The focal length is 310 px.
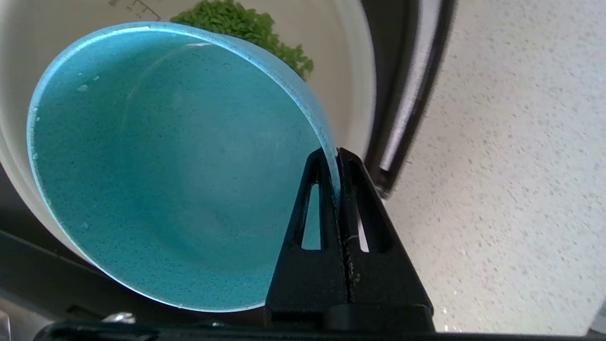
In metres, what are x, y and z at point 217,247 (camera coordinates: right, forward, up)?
(-0.044, 0.153, -0.038)

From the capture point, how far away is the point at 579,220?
30.4cm

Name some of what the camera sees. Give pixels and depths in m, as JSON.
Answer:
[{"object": "blue bowl", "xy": [166, 166], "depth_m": 0.154}]

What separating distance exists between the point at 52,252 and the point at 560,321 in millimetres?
474

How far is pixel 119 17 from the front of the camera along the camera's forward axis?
229 mm

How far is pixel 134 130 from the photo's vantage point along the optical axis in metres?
0.146

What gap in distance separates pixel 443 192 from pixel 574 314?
0.185 metres

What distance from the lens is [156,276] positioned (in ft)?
0.434

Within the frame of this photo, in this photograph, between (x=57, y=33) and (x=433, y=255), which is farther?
(x=433, y=255)

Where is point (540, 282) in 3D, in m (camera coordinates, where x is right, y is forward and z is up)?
(0.250, 0.317, -0.115)

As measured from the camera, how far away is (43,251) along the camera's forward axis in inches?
8.52

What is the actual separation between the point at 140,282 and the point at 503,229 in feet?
1.110

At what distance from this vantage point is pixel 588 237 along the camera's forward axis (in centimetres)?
30.4

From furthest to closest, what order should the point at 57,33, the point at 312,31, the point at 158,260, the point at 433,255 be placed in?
the point at 433,255 → the point at 312,31 → the point at 57,33 → the point at 158,260

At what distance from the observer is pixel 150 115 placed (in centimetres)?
14.5

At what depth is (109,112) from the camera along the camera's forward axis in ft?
0.443

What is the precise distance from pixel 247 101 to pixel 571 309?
0.392m

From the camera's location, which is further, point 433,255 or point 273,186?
point 433,255
